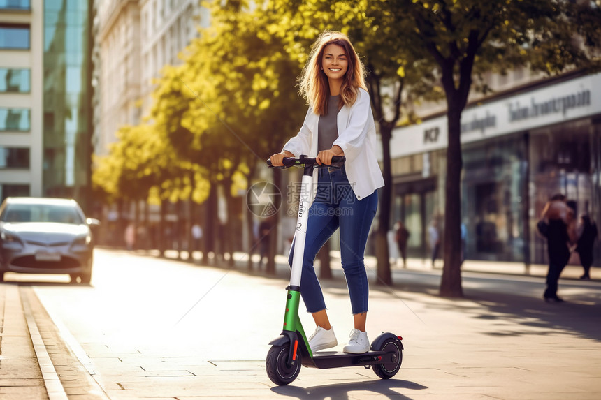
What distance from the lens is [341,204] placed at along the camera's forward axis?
577cm

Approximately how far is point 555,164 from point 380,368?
22180 mm

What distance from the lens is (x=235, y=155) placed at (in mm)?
29656

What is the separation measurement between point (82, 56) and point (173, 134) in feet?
90.1

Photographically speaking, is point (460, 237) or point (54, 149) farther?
point (54, 149)

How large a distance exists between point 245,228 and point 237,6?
33908 mm

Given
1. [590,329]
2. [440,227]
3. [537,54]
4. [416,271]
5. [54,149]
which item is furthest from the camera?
[54,149]

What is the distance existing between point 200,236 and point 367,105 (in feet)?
132

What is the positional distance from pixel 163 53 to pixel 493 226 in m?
47.5

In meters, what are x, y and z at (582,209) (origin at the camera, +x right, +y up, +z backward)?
(7.68, -0.27, -25.28)

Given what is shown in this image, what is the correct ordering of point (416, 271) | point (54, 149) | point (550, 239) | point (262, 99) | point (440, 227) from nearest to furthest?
point (550, 239)
point (262, 99)
point (416, 271)
point (440, 227)
point (54, 149)

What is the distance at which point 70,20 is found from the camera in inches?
2234

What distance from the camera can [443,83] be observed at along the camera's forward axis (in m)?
16.0

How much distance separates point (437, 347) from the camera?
800 centimetres

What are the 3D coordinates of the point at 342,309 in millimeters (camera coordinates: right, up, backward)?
(548, -1447, -12242)

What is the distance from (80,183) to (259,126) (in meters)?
38.5

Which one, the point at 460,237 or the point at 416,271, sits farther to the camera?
the point at 416,271

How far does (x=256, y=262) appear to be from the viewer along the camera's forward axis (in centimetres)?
3622

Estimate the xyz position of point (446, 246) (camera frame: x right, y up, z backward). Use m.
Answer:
(2.49, -0.79, -15.80)

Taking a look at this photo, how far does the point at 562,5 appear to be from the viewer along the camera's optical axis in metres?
15.4

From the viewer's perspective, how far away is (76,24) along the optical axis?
56875mm

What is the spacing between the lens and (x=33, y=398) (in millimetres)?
4883

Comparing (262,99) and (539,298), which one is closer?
(539,298)
